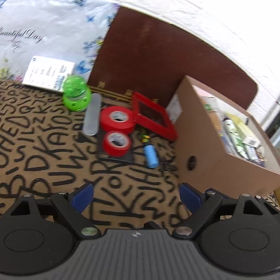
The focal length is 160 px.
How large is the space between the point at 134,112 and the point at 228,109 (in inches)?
11.92

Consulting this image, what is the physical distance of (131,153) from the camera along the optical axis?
11.37 inches

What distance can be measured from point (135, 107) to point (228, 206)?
0.928ft

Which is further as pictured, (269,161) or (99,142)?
(269,161)

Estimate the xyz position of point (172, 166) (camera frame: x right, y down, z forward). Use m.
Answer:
(0.063, 0.051, 0.300)

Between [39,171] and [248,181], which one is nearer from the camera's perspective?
[39,171]

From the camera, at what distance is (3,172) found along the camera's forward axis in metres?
0.158

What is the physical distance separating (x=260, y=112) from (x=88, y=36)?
673 mm

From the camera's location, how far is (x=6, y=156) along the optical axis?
17.7 centimetres

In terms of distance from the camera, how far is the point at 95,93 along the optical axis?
14.28 inches

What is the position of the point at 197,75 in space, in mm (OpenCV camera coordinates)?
(153, -172, 380)

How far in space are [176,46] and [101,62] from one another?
18.4 cm

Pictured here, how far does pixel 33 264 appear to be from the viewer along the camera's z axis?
0.032m

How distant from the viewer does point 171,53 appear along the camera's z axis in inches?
13.47

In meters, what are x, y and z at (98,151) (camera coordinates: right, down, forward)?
(-0.070, 0.019, 0.263)

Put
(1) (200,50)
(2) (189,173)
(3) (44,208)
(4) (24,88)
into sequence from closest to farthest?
(3) (44,208), (2) (189,173), (4) (24,88), (1) (200,50)

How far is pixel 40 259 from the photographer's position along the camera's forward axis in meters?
0.035

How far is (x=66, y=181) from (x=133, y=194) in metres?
0.100

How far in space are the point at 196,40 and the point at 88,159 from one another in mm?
359

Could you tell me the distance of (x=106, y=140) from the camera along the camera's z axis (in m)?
0.263

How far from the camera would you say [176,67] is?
0.365 metres

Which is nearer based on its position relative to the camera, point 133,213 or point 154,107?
point 133,213

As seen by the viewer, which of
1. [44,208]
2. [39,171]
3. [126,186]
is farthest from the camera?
[126,186]
